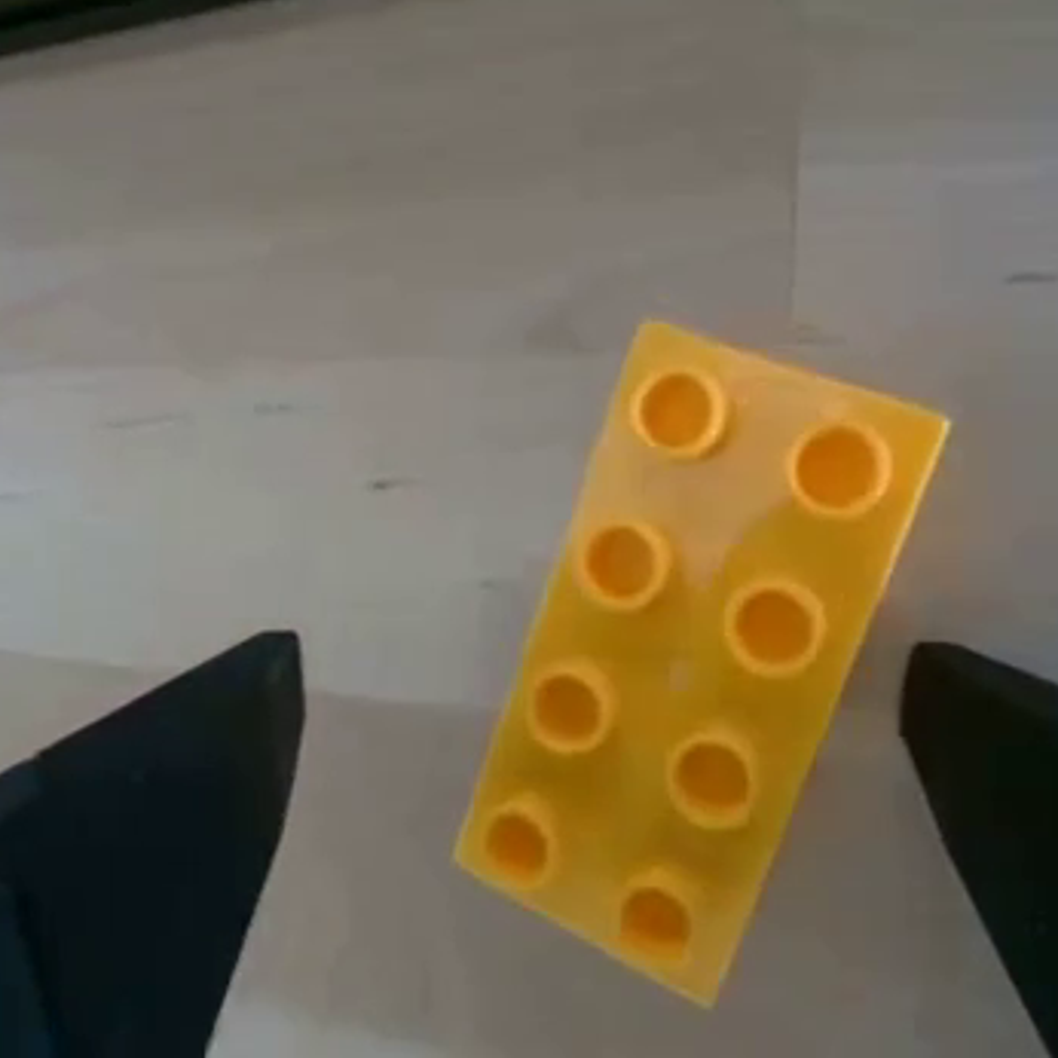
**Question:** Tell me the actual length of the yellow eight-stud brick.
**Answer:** Approx. 62 mm.

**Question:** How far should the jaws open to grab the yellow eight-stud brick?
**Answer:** Approx. 31 mm.

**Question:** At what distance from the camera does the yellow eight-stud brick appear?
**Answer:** Approx. 97 mm.

